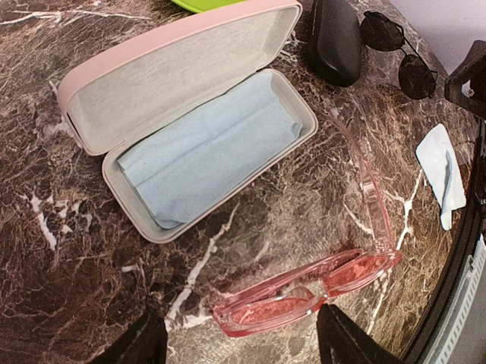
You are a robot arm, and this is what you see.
A gripper closing on the light blue cloth seen at (183, 168) needs an opening of about 2.4 inches.
The real-world distance between the pink case seen at (135, 87) and the light blue cloth seen at (183, 168) is approximately 2.5 inches.
The distance from the camera to the black case seen at (335, 42) comes out to 8.8 inches.
